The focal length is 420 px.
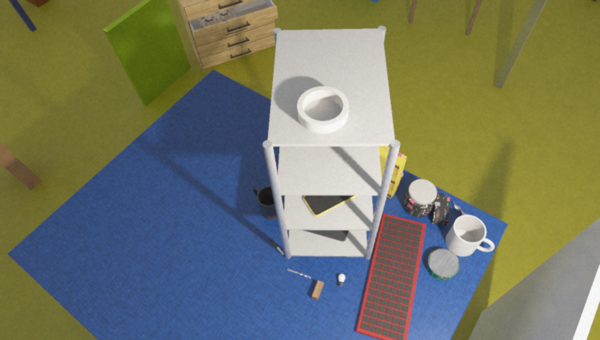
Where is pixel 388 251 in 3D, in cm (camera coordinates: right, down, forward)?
(25.4, 23.5, 120.9)

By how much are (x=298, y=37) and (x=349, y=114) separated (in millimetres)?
241

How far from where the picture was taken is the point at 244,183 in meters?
1.38

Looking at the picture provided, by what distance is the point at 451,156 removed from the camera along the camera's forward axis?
2.25 m

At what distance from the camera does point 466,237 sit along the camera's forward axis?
1.24m

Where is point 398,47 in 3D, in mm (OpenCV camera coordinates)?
(640, -791, 2721)

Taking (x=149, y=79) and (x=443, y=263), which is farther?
(x=149, y=79)

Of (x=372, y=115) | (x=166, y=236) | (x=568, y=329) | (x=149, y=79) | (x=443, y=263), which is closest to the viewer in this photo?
(x=372, y=115)

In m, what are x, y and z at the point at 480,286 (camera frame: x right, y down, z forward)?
(0.803, 0.519, 1.872)

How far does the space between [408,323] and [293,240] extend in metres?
0.39

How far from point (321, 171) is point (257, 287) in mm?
442

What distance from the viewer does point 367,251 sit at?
1166mm

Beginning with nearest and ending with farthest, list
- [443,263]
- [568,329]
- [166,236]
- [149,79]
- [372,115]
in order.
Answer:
[372,115], [568,329], [443,263], [166,236], [149,79]

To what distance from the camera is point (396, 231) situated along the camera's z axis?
1.24 m

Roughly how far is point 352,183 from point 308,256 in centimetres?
38.7

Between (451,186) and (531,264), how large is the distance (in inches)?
19.82

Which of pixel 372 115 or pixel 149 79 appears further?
pixel 149 79

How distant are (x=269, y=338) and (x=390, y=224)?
18.61 inches

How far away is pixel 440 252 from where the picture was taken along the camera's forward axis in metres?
1.18

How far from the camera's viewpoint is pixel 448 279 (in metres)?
1.17

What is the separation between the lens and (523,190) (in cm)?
212.0

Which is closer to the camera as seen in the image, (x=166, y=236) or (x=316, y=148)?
(x=316, y=148)

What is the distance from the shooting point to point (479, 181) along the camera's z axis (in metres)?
2.16
